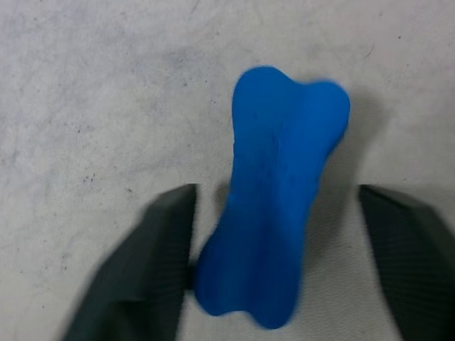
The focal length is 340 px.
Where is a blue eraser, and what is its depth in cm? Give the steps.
Position in the image: (289, 121)
Edges: (242, 311), (296, 82)
Size in pixels = √((296 − 242)² + (311 − 82)²) = 235 px
Real size ≈ 6.5 cm
Depth = focal length × real size / size in pixels = 340 × 6.5 / 235 = 9.4 cm
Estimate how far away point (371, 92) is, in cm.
11.2
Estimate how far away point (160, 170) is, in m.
0.122
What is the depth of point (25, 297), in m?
0.121
